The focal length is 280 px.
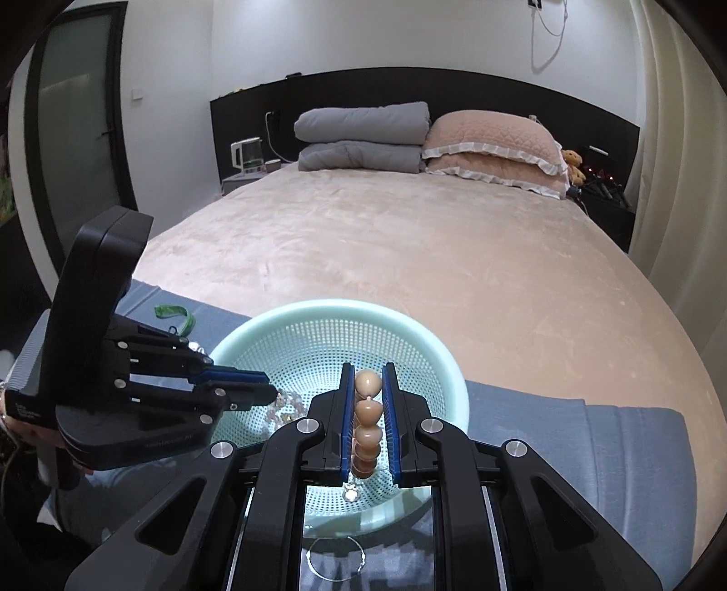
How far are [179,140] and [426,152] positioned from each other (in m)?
1.70

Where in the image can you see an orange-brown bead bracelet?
[366,411]

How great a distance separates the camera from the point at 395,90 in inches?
48.16

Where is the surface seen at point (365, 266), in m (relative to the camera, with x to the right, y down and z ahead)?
(0.005, -0.057, 0.455)

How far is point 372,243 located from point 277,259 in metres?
0.18

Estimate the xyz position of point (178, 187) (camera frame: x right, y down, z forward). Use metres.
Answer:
(-1.331, -0.824, 1.562)

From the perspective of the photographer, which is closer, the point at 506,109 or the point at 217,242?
the point at 217,242

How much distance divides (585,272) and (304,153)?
124.5 centimetres

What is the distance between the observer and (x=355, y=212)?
2.205 ft

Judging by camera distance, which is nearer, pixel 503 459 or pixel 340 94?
pixel 503 459

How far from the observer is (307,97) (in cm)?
137.4

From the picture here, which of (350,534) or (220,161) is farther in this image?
(220,161)

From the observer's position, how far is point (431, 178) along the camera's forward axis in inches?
40.23

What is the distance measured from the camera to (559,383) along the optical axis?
9.76 inches

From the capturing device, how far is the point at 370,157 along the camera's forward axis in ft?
3.66

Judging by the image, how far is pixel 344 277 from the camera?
42.9 cm

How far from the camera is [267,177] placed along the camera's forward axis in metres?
1.13

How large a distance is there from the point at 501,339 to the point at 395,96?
1518mm
